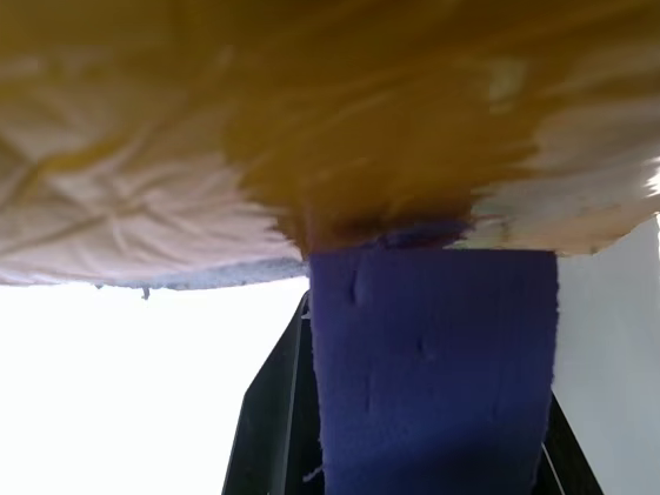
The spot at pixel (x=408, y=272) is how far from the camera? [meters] approx. 0.057 meters
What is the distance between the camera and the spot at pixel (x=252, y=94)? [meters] approx. 0.042 meters
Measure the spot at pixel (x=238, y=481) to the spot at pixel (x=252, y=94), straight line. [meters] approx. 0.048 meters
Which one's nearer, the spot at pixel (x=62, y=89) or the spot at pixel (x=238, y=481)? the spot at pixel (x=62, y=89)
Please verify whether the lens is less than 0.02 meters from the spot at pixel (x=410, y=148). no
